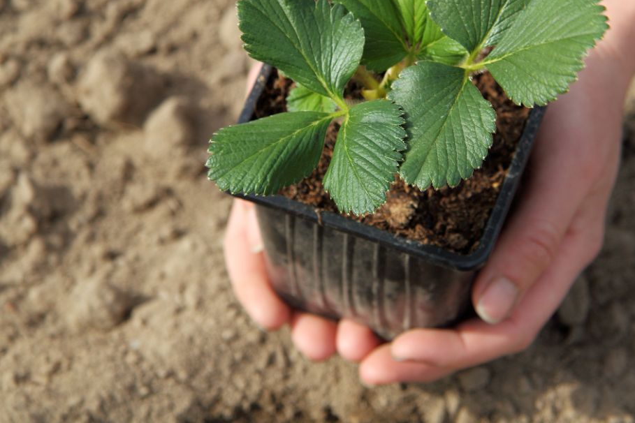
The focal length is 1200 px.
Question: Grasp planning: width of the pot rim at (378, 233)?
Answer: 9.0 cm.

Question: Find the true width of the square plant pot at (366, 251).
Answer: 10.2 cm.

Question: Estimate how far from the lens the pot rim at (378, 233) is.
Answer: 37.7 cm.

